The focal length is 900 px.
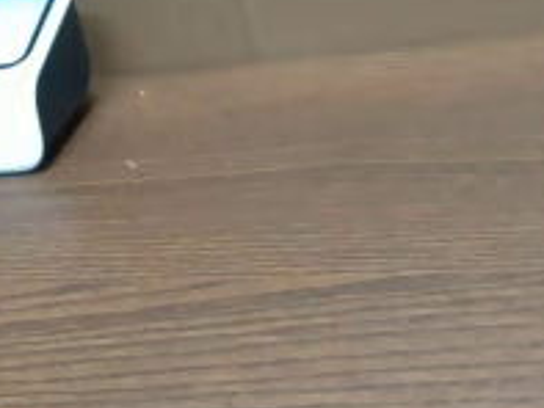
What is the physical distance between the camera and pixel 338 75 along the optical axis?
2.019 ft

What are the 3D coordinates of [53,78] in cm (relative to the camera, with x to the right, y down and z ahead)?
(-14.2, -8.2, 57.0)

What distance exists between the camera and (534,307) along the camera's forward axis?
38.5 centimetres

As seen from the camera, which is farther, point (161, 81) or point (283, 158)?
point (161, 81)

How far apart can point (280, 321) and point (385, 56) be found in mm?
282

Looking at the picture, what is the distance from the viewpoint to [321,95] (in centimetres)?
59.4

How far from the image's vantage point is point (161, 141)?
575 millimetres

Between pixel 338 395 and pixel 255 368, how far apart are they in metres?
0.039

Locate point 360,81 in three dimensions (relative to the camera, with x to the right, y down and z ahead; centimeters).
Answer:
(5.9, -8.3, 60.0)

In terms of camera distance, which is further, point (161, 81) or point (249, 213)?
point (161, 81)

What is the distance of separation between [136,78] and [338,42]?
15.6cm

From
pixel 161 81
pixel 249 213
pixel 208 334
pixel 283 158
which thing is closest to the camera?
pixel 208 334

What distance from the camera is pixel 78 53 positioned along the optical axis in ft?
1.985

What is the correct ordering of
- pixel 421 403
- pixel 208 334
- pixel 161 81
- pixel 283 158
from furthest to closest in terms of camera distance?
1. pixel 161 81
2. pixel 283 158
3. pixel 208 334
4. pixel 421 403

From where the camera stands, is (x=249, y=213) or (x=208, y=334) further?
(x=249, y=213)

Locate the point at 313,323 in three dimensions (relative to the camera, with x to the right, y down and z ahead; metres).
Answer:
(0.017, 0.051, 0.400)

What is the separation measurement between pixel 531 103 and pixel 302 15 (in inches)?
7.22

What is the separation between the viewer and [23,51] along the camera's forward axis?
1.837 ft

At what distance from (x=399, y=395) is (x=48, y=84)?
0.317m

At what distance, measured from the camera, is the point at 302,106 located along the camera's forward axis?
0.582 meters

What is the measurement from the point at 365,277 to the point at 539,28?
28.0cm

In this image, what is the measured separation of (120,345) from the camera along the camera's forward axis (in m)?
0.409

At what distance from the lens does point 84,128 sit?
0.612 m
